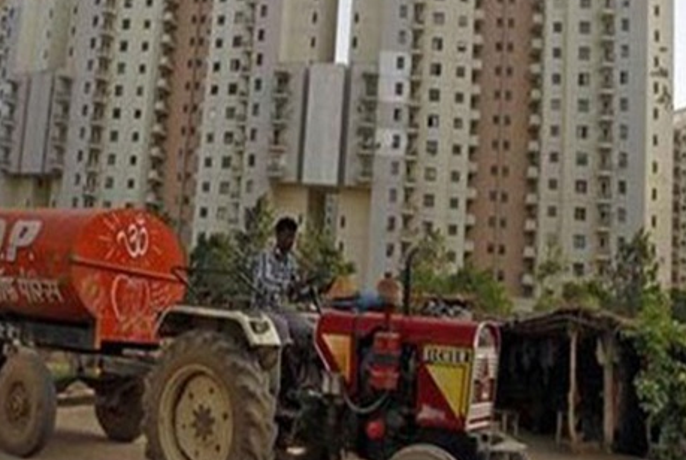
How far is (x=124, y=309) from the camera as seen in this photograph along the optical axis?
8.51 meters

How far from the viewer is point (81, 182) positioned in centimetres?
7546

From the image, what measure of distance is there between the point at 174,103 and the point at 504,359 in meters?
64.6

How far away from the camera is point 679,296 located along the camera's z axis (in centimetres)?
5940

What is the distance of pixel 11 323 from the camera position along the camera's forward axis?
8737mm

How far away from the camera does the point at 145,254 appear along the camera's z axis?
892 centimetres

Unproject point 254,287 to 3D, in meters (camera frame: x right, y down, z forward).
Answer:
(-0.76, 0.50, 6.99)

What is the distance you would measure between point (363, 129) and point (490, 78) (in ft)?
42.0

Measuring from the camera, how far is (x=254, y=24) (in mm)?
71628

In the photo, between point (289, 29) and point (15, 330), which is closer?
point (15, 330)

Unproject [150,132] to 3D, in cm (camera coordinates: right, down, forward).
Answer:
(-1823, -927, 7599)

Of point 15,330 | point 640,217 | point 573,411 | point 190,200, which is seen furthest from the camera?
point 190,200

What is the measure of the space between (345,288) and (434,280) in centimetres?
4051

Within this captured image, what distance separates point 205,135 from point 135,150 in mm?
8152

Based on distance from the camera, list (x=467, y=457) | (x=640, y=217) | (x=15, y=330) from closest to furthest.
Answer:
(x=467, y=457)
(x=15, y=330)
(x=640, y=217)

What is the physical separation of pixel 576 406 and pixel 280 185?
5331cm

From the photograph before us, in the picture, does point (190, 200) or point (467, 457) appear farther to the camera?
point (190, 200)

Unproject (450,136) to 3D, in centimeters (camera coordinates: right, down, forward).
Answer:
(876, -764, 6759)

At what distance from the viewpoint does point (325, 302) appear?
7.38 m

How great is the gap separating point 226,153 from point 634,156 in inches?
1316

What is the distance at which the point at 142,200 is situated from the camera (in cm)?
7478

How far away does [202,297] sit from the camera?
8332 millimetres

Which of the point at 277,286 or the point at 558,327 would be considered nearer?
the point at 277,286
